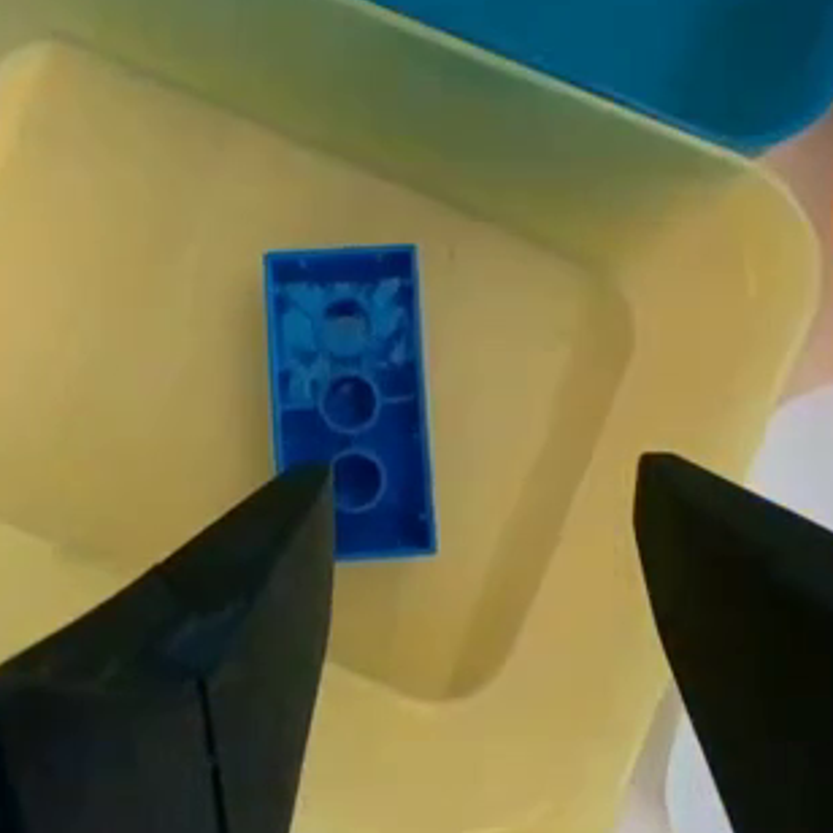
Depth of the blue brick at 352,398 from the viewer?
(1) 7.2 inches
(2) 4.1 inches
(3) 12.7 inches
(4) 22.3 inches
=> 1
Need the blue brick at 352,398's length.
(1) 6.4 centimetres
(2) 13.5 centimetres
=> 1
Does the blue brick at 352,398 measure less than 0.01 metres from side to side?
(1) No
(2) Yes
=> 1
